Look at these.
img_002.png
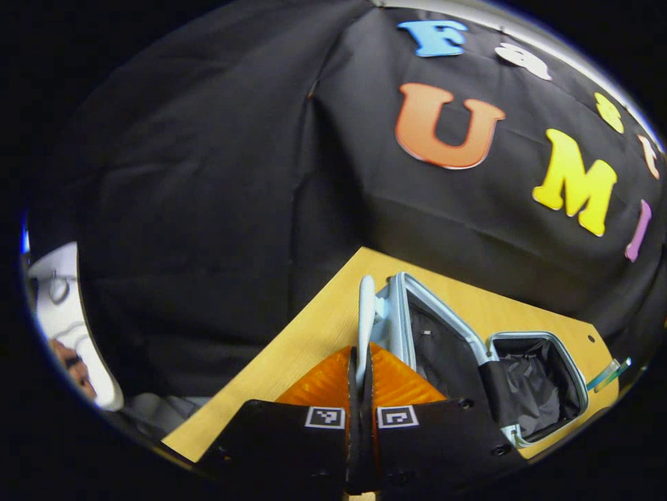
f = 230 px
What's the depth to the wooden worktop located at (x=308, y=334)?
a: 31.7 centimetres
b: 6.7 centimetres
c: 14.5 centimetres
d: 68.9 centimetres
a

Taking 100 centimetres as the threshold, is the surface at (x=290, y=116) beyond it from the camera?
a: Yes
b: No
b

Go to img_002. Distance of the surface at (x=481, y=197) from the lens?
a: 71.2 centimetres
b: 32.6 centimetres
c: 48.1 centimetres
c

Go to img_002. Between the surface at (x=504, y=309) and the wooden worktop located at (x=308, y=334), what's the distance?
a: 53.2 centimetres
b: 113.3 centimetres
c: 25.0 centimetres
a

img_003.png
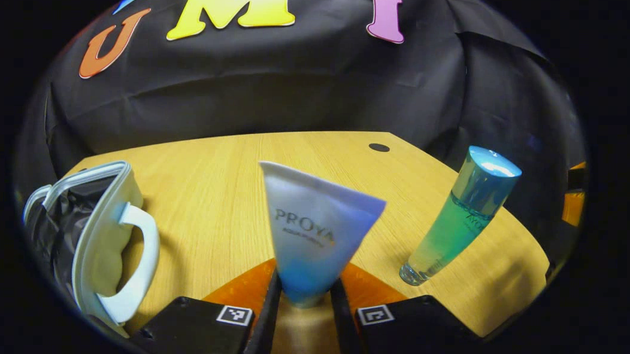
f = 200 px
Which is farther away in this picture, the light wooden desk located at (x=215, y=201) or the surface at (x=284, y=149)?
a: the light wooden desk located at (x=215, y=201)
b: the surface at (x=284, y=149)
b

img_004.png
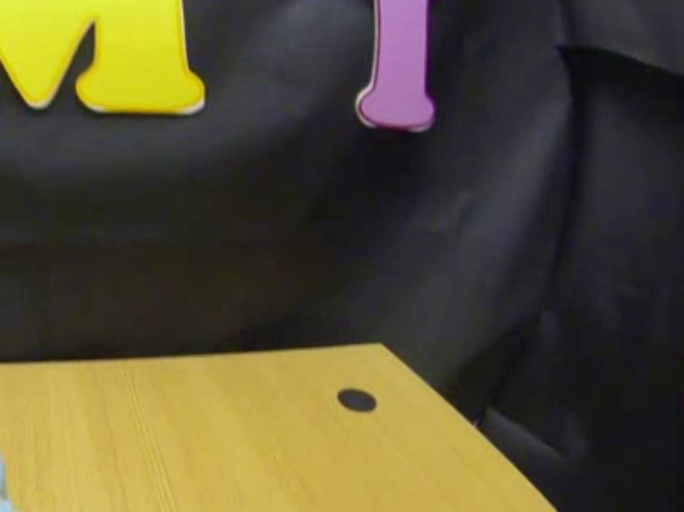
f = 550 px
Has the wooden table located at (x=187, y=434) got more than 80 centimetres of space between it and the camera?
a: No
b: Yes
a

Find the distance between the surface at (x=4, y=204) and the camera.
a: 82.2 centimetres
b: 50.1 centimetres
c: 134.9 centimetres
b

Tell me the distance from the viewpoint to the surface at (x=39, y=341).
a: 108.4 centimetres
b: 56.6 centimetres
b

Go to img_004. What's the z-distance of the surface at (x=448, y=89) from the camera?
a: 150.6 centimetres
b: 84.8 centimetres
b

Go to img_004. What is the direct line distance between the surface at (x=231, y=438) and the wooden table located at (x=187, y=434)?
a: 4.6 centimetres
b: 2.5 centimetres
a

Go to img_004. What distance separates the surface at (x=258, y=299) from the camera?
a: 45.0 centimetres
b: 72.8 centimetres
b

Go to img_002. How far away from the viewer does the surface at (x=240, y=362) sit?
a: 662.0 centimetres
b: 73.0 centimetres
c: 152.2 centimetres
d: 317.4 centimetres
b

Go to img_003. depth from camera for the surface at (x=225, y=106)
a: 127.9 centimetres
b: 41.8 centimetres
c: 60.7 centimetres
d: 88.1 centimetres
b

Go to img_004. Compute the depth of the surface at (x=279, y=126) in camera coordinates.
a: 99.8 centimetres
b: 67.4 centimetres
b

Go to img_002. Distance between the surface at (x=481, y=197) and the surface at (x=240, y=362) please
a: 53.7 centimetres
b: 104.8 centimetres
b

